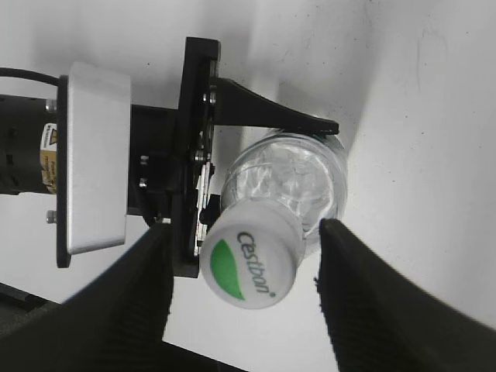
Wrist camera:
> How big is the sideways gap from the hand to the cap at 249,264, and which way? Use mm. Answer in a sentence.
The lateral shift required before the jaws line up with the cap at 249,264 is 1 mm to the right.
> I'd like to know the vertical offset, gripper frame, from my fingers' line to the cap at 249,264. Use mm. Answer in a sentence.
The up/down offset of the cap at 249,264 from the tool axis, in the end effector's frame, is 1 mm down.
